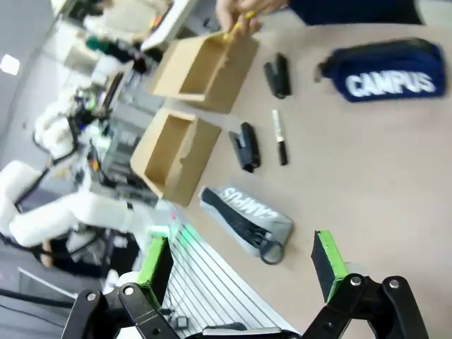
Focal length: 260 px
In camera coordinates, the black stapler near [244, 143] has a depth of 568 millimetres.
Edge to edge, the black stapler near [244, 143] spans 52 millimetres.
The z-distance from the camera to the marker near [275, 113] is 554 millimetres.
